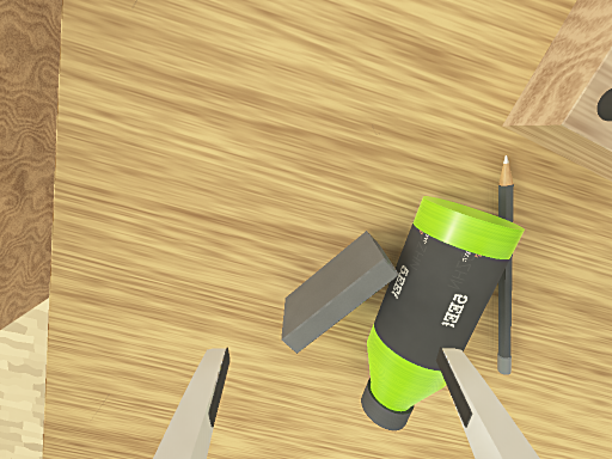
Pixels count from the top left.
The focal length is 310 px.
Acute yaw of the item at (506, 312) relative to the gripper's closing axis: 79°
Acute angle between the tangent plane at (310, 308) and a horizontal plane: 89°
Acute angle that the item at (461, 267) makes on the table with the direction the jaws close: 75°
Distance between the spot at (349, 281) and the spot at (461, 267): 2 inches
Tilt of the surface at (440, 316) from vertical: 74°
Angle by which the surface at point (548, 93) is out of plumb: 0°
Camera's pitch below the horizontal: 72°
